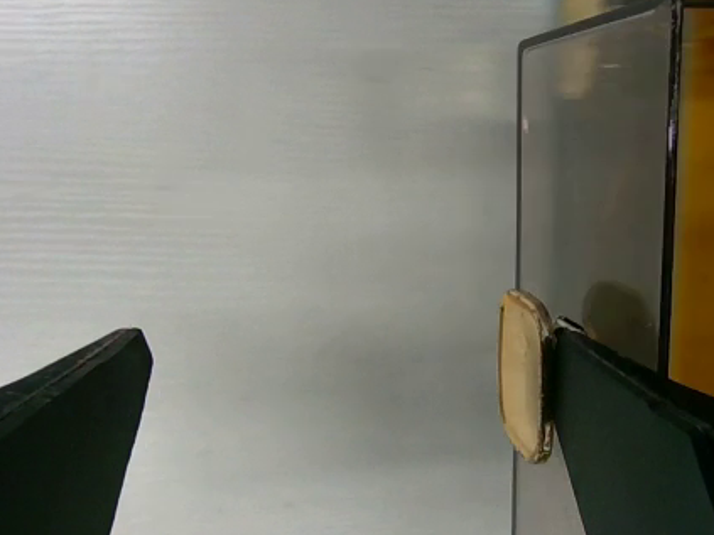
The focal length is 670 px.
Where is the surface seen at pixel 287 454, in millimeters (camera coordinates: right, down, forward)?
(-29, 77, 277)

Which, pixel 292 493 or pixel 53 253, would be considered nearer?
pixel 53 253

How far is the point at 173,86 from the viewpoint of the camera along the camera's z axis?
0.239m

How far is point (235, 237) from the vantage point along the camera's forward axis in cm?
25.4

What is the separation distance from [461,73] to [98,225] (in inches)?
5.87

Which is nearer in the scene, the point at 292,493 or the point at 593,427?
the point at 593,427

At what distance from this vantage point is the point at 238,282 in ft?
0.846

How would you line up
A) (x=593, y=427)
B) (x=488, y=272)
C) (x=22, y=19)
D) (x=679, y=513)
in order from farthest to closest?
(x=488, y=272), (x=22, y=19), (x=593, y=427), (x=679, y=513)

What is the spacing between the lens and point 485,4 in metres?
0.251

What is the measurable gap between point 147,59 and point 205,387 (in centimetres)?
12.7

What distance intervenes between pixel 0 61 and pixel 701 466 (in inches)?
9.50

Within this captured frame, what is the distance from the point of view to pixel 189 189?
24.8 centimetres

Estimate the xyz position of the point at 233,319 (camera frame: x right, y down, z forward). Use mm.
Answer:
(-48, 20, 261)

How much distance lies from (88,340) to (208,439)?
2.44 inches

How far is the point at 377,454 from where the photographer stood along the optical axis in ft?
0.929

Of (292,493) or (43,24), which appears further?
(292,493)

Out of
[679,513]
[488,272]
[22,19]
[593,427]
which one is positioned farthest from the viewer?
[488,272]

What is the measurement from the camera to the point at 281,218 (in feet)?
0.839

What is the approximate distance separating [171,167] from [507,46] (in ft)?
0.448

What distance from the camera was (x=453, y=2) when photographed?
24.9cm

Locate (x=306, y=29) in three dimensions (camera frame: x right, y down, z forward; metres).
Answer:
(-0.019, -0.088, 0.243)

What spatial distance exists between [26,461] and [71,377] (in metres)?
0.019

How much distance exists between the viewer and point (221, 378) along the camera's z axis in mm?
265
